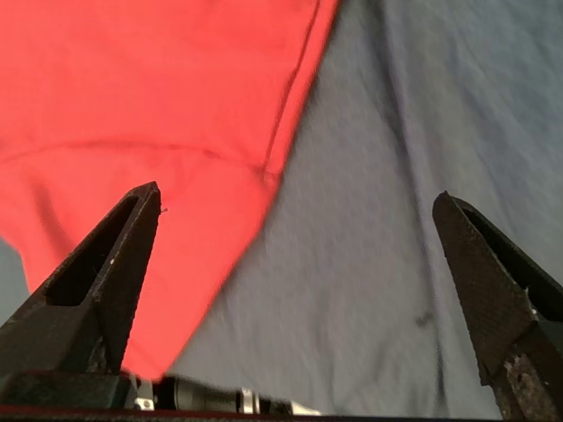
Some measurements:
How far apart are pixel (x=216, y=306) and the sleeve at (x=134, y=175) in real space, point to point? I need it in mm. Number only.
85

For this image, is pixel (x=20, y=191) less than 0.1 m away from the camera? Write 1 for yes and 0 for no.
0

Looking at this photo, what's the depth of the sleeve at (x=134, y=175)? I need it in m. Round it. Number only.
0.20

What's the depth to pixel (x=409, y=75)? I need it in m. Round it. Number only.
0.16

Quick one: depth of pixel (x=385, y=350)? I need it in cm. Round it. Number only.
19

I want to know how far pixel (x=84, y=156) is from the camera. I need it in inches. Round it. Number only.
8

